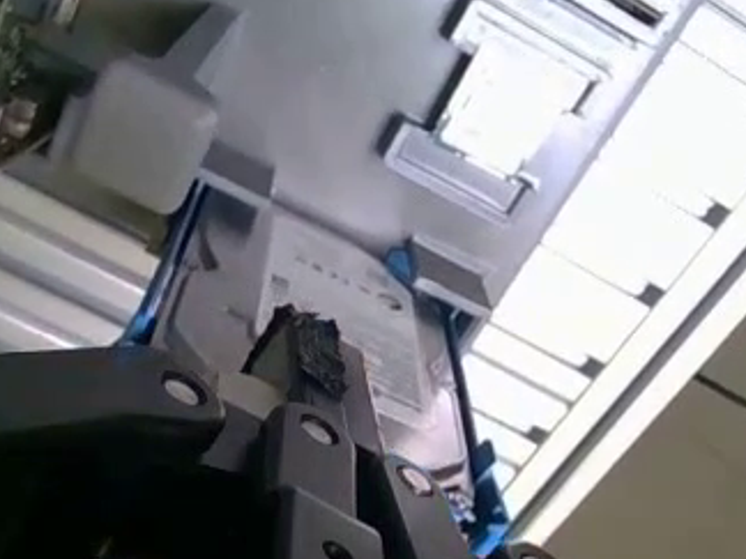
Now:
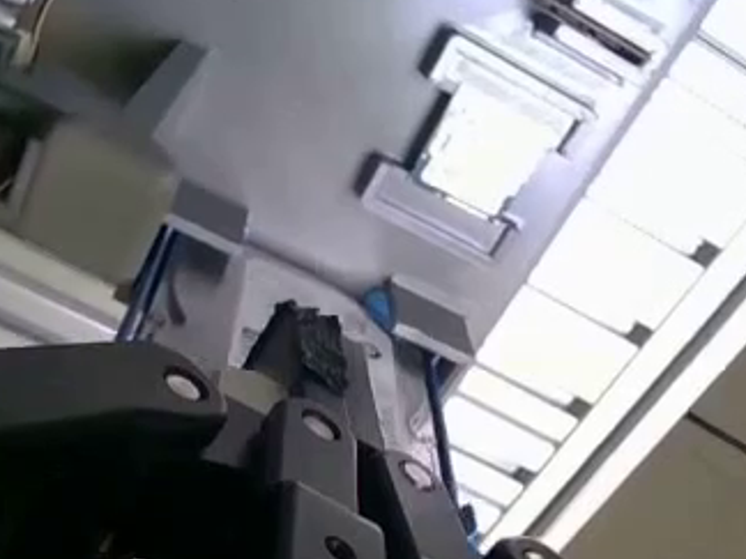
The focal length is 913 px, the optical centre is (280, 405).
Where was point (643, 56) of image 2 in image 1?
[656, 17]
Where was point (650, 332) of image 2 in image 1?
[661, 293]
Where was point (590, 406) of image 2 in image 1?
[603, 365]
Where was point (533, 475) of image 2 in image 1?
[546, 434]
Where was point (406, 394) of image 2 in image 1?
[426, 344]
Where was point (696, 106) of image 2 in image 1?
[707, 70]
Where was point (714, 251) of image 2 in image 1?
[724, 213]
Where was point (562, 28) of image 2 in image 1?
out of view
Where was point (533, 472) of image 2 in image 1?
[546, 432]
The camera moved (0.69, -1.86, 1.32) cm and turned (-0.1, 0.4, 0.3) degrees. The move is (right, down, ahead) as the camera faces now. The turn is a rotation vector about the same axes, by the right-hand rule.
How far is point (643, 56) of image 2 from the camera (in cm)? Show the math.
In image 1: (656, 17)
Lens distortion: small
Corrected for the turn = (656, 17) rotated by (0.1, -0.4, -0.3) degrees = (647, 14)
Disparity in y = 14 − 56 = -42 px
Pixels from centre = 14 − 405 = -391 px
Depth = (focal length × move down − pixels from centre × move ahead) / disparity = (913 × (-1.86) − (-391) × 1.32) / (-42) = (-1698.18 − (-516.12)) / (-42) = -1182.06 / (-42) = 28.1 cm
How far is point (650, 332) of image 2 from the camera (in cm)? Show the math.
In image 1: (661, 293)
Lens distortion: small
Corrected for the turn = (661, 293) rotated by (0.1, -0.4, -0.3) degrees = (653, 290)
Disparity in y = 290 − 332 = -42 px
Pixels from centre = 290 − 405 = -115 px
Depth = (focal length × move down − pixels from centre × move ahead) / disparity = (913 × (-1.86) − (-115) × 1.32) / (-42) = (-1698.18 − (-151.8)) / (-42) = -1546.38 / (-42) = 36.8 cm
